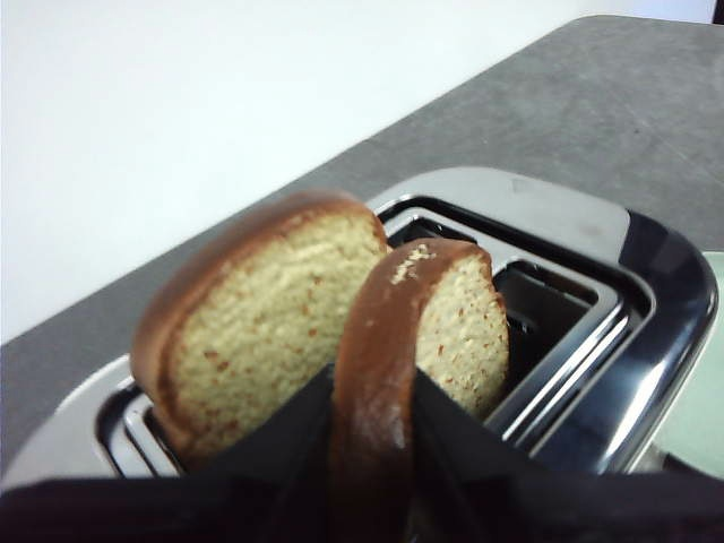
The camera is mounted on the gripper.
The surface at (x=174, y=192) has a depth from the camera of 0.579 m.
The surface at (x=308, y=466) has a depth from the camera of 0.091 m.
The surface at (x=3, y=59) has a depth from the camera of 0.440 m.
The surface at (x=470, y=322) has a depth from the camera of 0.165 m.
